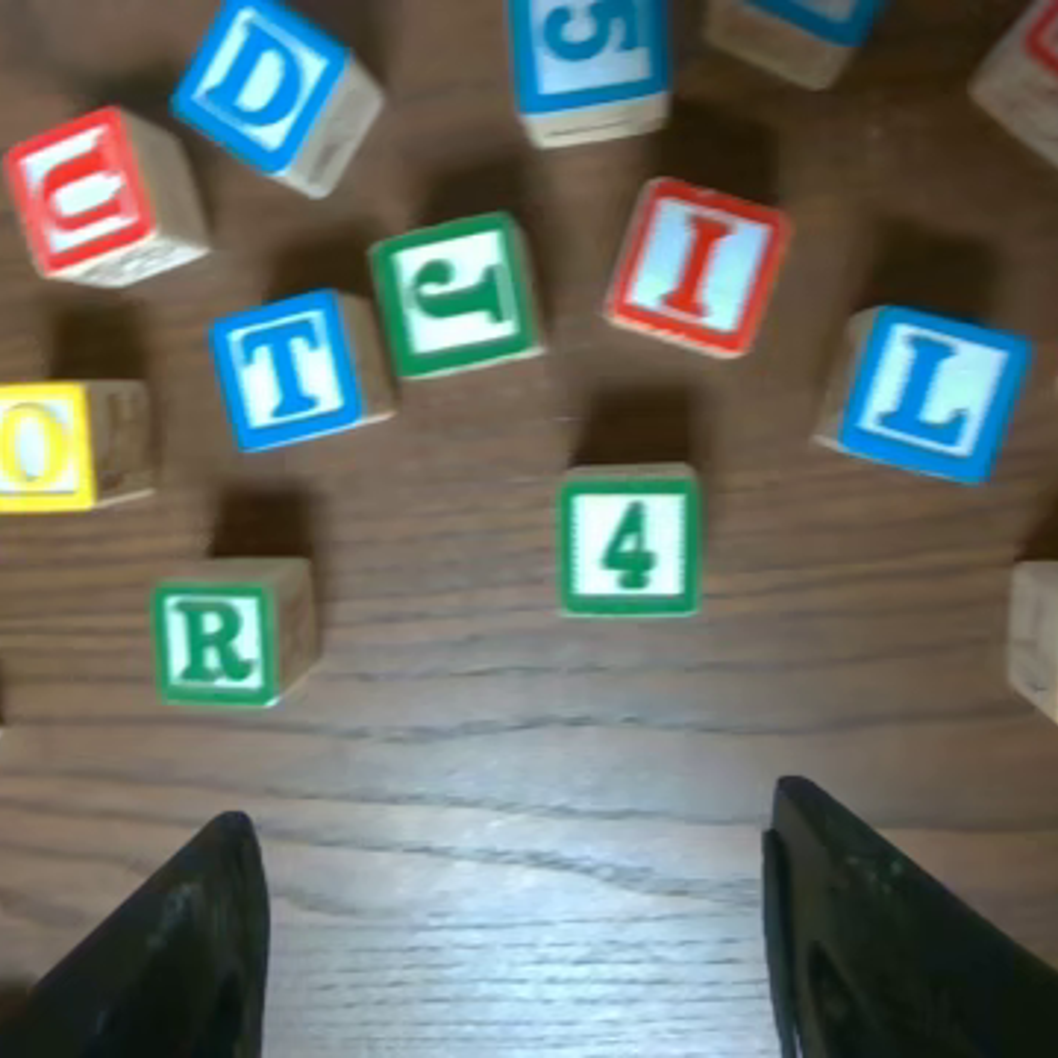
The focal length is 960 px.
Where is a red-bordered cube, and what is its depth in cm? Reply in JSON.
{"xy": [703, 254], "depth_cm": 19.3}
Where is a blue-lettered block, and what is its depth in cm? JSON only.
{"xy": [924, 395], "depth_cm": 19.0}
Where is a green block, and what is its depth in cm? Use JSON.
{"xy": [454, 265], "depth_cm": 20.2}
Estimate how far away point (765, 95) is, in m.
0.215
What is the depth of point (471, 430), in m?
0.237
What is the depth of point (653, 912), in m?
0.249
